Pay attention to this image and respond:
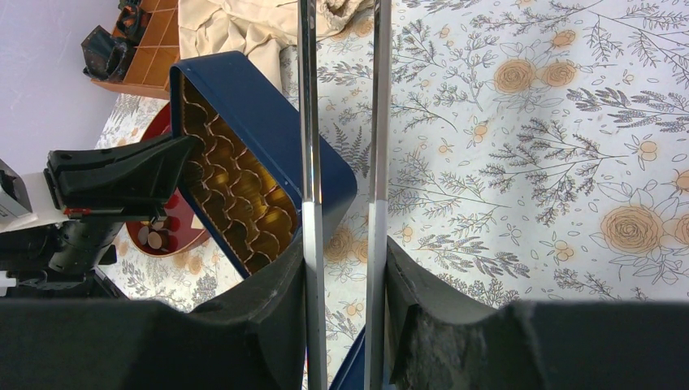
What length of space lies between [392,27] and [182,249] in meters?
0.431

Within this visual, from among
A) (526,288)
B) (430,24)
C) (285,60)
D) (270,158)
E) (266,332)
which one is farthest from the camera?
(285,60)

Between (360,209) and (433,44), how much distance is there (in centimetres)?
21.7

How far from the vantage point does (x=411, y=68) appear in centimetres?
42.9

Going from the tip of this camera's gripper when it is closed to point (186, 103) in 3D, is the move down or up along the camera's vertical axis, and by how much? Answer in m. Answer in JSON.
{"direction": "up", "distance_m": 0.102}

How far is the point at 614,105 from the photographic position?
0.309 metres

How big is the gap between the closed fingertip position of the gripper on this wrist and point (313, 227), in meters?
0.043

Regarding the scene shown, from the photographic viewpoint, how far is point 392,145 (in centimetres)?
41.3

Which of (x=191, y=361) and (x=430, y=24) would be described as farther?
(x=430, y=24)

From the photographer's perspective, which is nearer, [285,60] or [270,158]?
[270,158]

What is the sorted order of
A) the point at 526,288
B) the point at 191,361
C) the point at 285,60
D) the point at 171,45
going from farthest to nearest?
the point at 171,45, the point at 285,60, the point at 526,288, the point at 191,361

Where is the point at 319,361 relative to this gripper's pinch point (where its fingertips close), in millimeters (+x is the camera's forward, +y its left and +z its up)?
(-38, 8, -34)

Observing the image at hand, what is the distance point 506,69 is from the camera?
1.206ft

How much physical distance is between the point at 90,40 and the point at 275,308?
0.919 metres

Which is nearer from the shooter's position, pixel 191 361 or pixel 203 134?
pixel 191 361

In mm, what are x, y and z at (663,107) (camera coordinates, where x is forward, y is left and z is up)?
(291, -264, 76)

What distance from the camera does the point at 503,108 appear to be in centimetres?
35.9

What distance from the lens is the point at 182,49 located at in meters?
0.630

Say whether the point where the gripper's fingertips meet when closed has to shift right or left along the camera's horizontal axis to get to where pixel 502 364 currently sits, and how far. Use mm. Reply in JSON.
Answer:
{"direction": "right", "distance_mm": 17}

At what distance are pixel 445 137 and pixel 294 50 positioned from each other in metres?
0.290

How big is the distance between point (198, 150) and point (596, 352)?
359 millimetres

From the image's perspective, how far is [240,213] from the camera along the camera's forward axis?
347 millimetres

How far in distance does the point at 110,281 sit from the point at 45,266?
0.305m

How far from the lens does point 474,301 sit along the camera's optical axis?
0.078 meters

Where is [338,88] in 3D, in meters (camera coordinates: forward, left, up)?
(0.479, 0.013, 0.150)

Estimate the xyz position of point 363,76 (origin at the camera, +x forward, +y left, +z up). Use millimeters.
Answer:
(463, -21, 161)

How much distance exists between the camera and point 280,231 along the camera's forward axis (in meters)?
0.336
